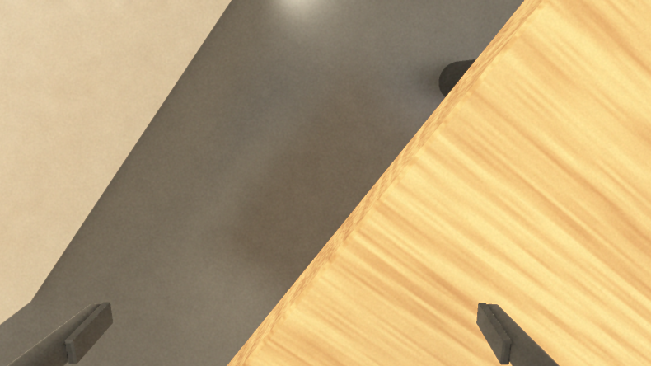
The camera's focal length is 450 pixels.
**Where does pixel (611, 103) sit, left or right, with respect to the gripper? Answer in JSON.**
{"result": "right"}

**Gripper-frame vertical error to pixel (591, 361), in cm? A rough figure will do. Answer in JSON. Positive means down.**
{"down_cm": 8}

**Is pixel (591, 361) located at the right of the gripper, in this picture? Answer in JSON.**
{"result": true}

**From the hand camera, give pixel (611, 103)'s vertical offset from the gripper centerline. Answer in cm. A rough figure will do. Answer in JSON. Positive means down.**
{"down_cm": -5}

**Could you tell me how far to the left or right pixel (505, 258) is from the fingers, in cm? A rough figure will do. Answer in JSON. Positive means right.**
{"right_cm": 9}

